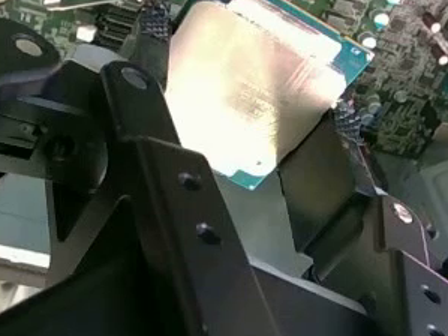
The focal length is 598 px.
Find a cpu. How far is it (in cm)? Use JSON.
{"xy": [256, 78], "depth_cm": 14.2}
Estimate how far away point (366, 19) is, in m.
0.33
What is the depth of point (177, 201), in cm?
8.2
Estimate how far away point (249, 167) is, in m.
0.16
